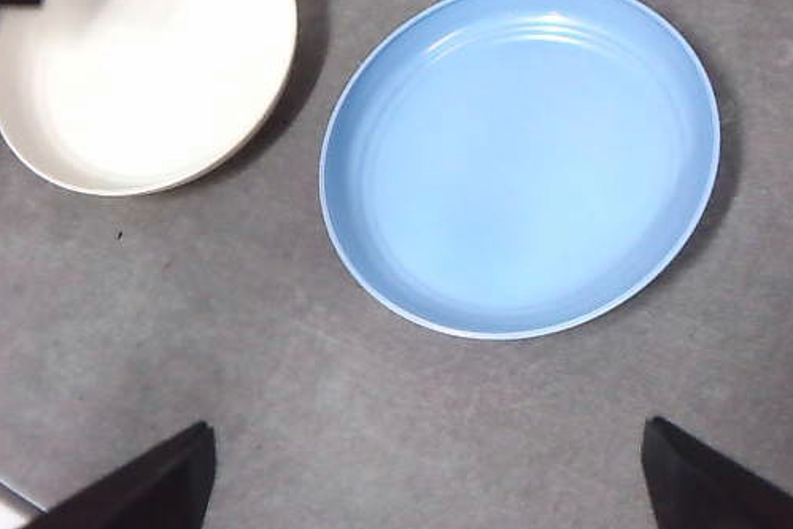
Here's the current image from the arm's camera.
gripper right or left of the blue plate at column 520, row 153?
left
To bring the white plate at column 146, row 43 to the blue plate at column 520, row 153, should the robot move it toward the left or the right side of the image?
right
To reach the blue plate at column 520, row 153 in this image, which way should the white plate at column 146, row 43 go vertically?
down
